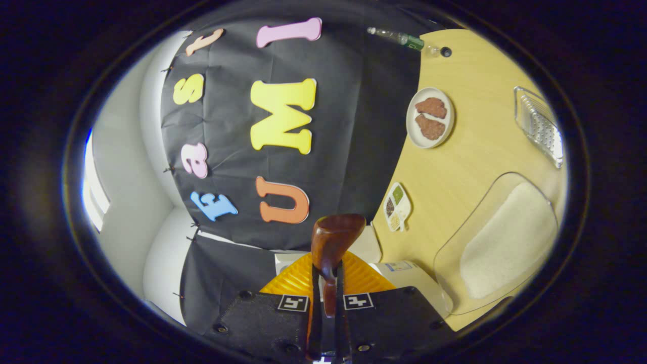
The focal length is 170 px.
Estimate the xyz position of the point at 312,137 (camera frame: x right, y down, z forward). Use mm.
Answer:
(-50, -224, 644)

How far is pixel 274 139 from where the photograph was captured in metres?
0.67

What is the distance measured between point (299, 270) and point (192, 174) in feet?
3.52

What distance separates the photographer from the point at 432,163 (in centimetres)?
36.9

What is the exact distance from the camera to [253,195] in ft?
2.67

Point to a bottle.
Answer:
(399, 38)

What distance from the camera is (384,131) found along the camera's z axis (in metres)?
0.58

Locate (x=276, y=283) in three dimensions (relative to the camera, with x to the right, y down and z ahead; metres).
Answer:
(-0.029, 0.068, 0.080)

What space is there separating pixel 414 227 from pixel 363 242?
10.59 inches

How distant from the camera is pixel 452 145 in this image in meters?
0.28

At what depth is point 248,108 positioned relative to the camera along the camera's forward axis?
598 millimetres

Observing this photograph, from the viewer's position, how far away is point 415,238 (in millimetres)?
413

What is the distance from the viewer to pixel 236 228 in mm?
893

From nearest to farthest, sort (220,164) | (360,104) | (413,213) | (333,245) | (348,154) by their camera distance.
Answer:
(333,245), (413,213), (360,104), (348,154), (220,164)

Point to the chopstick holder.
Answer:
(540,124)

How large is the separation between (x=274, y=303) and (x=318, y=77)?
688 mm

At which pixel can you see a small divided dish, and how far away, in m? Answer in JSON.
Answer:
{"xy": [397, 206], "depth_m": 0.544}

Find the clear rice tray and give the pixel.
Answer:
(500,242)

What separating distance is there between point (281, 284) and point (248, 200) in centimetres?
84.9

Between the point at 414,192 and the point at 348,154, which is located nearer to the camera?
the point at 414,192

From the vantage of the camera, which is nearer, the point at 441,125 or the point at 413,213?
the point at 441,125
